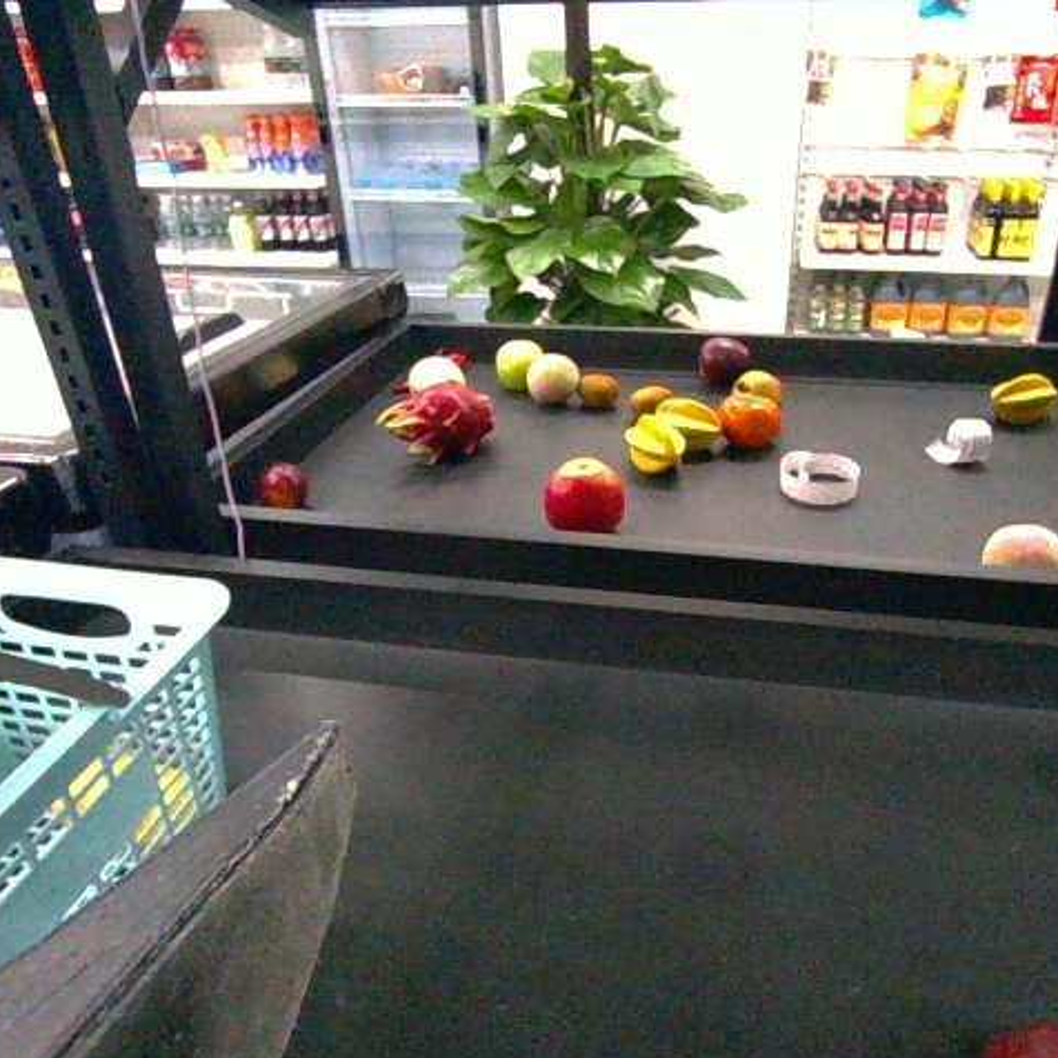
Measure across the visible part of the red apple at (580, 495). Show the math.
True size ≈ 8.9 cm
Edges: (545, 495), (623, 495)
Apparent size = 623 − 545 = 78 px
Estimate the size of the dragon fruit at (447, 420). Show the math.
True size ≈ 13.7 cm
Edges: (394, 433), (491, 410)
Apparent size = √((491 − 394)² + (433 − 410)²) = 100 px
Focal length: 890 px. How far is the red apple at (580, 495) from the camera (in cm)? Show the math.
Distance from the camera = focal length × true size ÷ apparent size = 890 × 8.9 ÷ 78 = 101.6 cm
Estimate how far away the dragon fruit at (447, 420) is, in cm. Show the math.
Distance from the camera = focal length × true size ÷ apparent size = 890 × 13.7 ÷ 100 = 121.9 cm
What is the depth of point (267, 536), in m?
0.978
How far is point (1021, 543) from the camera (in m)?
0.908
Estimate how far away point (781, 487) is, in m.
1.118
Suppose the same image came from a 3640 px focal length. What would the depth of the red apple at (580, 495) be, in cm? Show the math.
Distance from the camera = focal length × true size ÷ apparent size = 3640 × 8.9 ÷ 78 = 415.3 cm
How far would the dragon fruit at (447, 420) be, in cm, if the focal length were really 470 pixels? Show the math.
Distance from the camera = focal length × true size ÷ apparent size = 470 × 13.7 ÷ 100 = 64.4 cm
